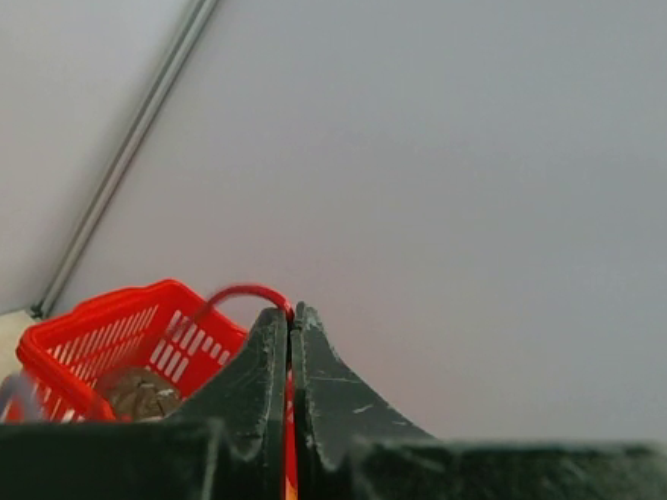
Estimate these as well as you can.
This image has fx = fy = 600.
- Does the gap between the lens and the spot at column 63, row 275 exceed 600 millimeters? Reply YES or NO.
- YES
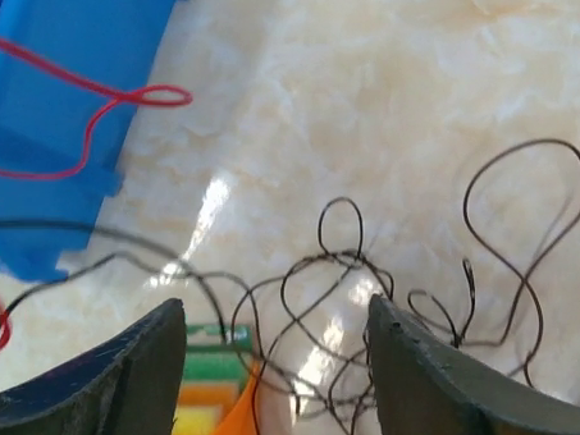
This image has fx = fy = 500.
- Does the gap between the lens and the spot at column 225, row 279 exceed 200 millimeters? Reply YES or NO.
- YES
